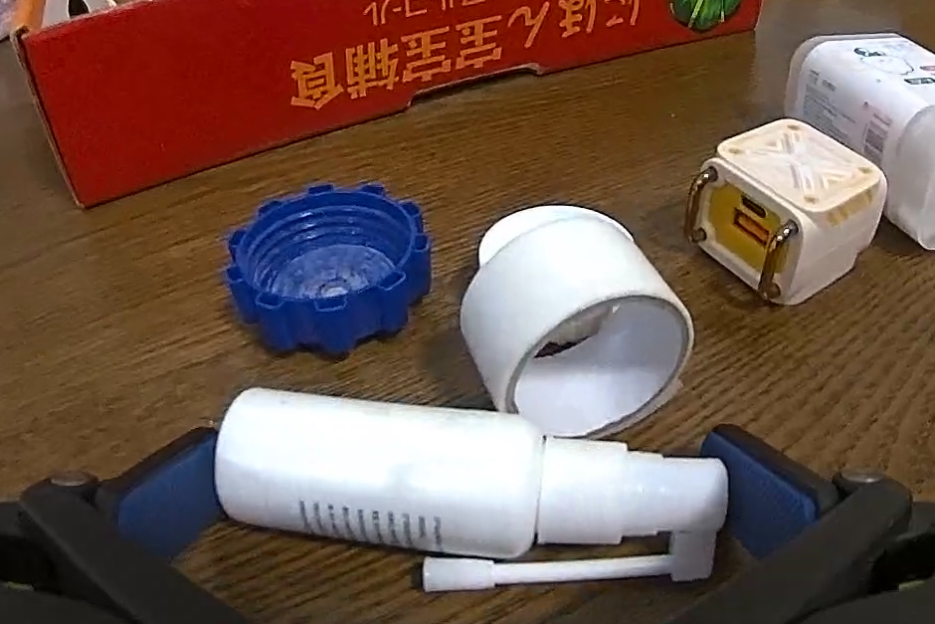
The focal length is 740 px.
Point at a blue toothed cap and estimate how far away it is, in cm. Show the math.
Pixel: (328, 271)
Edges: (233, 302), (426, 236)
Span in the image = √((426 − 233)² + (302 − 236)²) = 204 px
True span ≈ 5.2 cm
Depth = focal length × true span / span in the image = 740 × 5.2 / 204 = 18.9 cm
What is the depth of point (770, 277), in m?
0.18
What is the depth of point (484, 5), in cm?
27.2
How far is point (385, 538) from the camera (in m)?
0.13
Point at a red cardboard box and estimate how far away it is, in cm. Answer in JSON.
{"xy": [207, 28], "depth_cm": 22.8}
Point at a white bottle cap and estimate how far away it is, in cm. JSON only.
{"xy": [566, 369], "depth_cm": 17.1}
